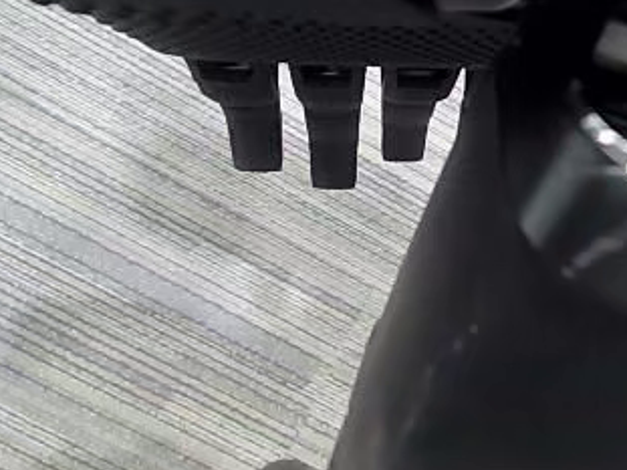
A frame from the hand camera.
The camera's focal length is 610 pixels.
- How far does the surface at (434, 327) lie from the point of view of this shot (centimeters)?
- It's about 9.7 centimeters away.
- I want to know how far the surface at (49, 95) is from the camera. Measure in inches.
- Somewhere near 21.7 inches.
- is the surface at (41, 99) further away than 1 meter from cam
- no
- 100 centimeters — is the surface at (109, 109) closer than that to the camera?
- yes
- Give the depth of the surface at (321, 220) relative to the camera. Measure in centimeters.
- Roughly 56.1 centimeters.
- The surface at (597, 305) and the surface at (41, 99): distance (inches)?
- Around 22.0 inches.
